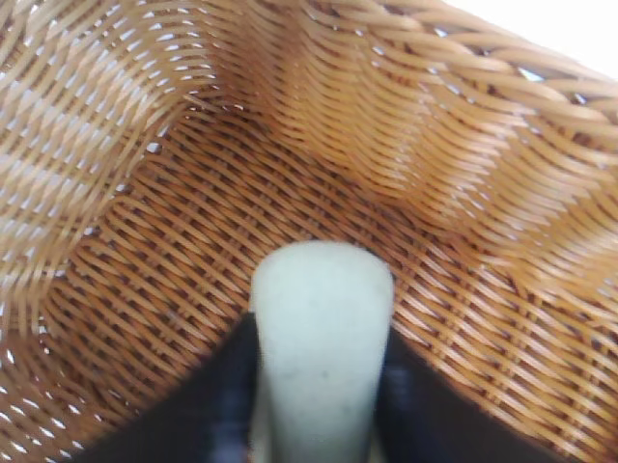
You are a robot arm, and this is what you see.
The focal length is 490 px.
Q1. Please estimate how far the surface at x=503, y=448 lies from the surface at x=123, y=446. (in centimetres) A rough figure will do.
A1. approximately 6 cm

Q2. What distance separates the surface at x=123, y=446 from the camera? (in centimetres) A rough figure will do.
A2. approximately 7 cm

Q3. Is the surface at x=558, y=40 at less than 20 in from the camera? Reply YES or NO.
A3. YES

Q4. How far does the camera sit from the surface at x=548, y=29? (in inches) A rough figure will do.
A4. approximately 9 in

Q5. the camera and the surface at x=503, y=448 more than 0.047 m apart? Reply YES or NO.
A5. YES

